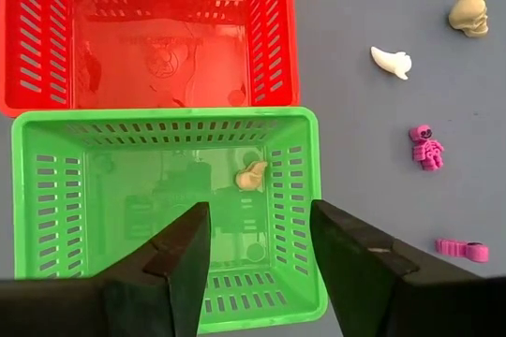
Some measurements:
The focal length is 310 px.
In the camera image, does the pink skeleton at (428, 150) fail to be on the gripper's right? no
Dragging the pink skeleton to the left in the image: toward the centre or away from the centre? toward the centre
